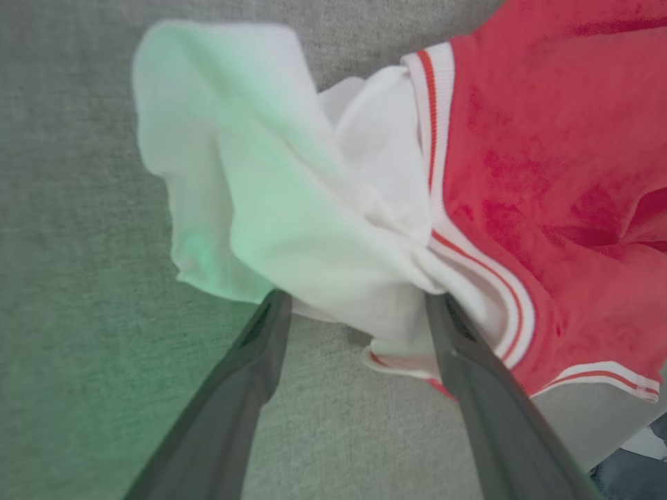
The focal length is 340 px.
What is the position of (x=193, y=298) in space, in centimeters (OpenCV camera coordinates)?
(-4.3, 1.5, 10.8)

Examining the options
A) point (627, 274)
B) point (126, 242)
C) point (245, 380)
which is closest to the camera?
point (245, 380)

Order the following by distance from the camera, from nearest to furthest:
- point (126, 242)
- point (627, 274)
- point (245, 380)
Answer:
point (245, 380) → point (126, 242) → point (627, 274)

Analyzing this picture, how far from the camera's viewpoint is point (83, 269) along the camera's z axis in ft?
0.320

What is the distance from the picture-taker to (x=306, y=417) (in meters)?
0.124

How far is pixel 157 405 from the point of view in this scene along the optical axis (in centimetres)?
10.6

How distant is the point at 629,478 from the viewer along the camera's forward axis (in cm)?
56.7

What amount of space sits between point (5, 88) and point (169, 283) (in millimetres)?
64

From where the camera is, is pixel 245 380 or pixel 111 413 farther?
pixel 111 413

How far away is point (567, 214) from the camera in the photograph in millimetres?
148

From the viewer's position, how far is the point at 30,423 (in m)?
0.094

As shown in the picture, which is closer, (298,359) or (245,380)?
(245,380)

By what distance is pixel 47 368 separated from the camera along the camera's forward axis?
95mm

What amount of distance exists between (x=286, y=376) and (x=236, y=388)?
0.050m

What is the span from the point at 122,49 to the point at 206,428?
0.337 feet

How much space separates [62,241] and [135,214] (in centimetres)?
1.9

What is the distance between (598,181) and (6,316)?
0.719ft

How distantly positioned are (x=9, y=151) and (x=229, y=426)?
9.0cm

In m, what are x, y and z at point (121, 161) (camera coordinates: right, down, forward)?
(-0.059, -0.025, 0.100)

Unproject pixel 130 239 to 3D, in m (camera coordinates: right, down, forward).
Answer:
(-0.058, -0.003, 0.101)

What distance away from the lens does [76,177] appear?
0.316 feet

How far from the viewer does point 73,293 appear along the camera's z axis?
3.81 inches

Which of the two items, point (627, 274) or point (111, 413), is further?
point (627, 274)
